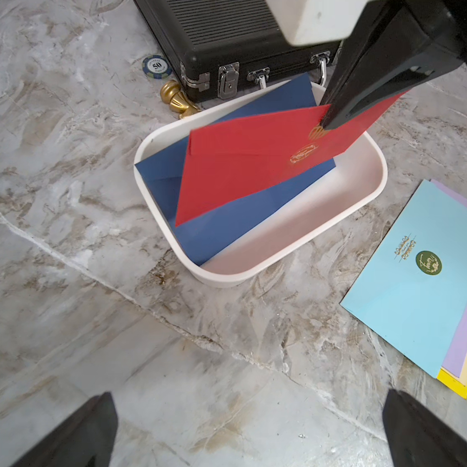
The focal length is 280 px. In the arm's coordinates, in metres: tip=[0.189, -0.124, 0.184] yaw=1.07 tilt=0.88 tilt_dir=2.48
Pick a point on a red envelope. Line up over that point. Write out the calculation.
Red envelope: pixel (244, 174)
Where the gripper would land: (213, 387)
Offset right in the picture ≈ 0.008 m
Offset up in the picture ≈ 0.138 m
Picture right, in the arm's axes = (cos(yaw), sin(yaw)) = (cos(1.07), sin(1.07)) = (0.480, 0.877)
Picture up, in the arm's axes = (-sin(yaw), cos(yaw)) = (-0.877, 0.480)
Move = offset right · picture right + offset up · picture up = 0.008 · (0.480, 0.877) + 0.138 · (-0.877, 0.480) = (-0.117, 0.073) m
Target = tip + move = (0.189, -0.124) + (-0.117, 0.073) = (0.072, -0.051) m
Length of the move = √((-0.117)² + 0.073²) = 0.138 m
Lined up to begin with (within 0.02 m)? 0.138 ≥ 0.02, so no
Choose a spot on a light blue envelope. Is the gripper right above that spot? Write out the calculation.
Light blue envelope: pixel (418, 292)
Where the gripper would land: (213, 387)
Offset right in the picture ≈ 0.229 m
Offset up in the picture ≈ 0.092 m
Picture right, in the arm's axes = (cos(yaw), sin(yaw)) = (cos(1.07), sin(1.07)) = (0.480, 0.877)
Picture up, in the arm's axes = (-sin(yaw), cos(yaw)) = (-0.877, 0.480)
Move = offset right · picture right + offset up · picture up = 0.229 · (0.480, 0.877) + 0.092 · (-0.877, 0.480) = (0.029, 0.245) m
Target = tip + move = (0.189, -0.124) + (0.029, 0.245) = (0.218, 0.121) m
Length of the move = √(0.029² + 0.245²) = 0.247 m
Lined up (within 0.02 m)? 0.247 ≥ 0.02, so no
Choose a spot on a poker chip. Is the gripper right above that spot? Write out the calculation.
Poker chip: pixel (157, 68)
Where the gripper would land: (213, 387)
Offset right in the picture ≈ -0.094 m
Offset up in the picture ≈ 0.363 m
Picture right, in the arm's axes = (cos(yaw), sin(yaw)) = (cos(1.07), sin(1.07)) = (0.480, 0.877)
Picture up, in the arm's axes = (-sin(yaw), cos(yaw)) = (-0.877, 0.480)
Move = offset right · picture right + offset up · picture up = -0.094 · (0.480, 0.877) + 0.363 · (-0.877, 0.480) = (-0.363, 0.092) m
Target = tip + move = (0.189, -0.124) + (-0.363, 0.092) = (-0.174, -0.032) m
Length of the move = √((-0.363)² + 0.092²) = 0.374 m
Lined up (within 0.02 m)? 0.374 ≥ 0.02, so no
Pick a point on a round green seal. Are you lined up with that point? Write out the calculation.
Round green seal: pixel (428, 263)
Where the gripper would land: (213, 387)
Offset right in the picture ≈ 0.253 m
Offset up in the picture ≈ 0.127 m
Picture right, in the arm's axes = (cos(yaw), sin(yaw)) = (cos(1.07), sin(1.07)) = (0.480, 0.877)
Picture up, in the arm's axes = (-sin(yaw), cos(yaw)) = (-0.877, 0.480)
Move = offset right · picture right + offset up · picture up = 0.253 · (0.480, 0.877) + 0.127 · (-0.877, 0.480) = (0.010, 0.283) m
Target = tip + move = (0.189, -0.124) + (0.010, 0.283) = (0.199, 0.159) m
Length of the move = √(0.010² + 0.283²) = 0.283 m
Lined up (within 0.02 m)? 0.283 ≥ 0.02, so no
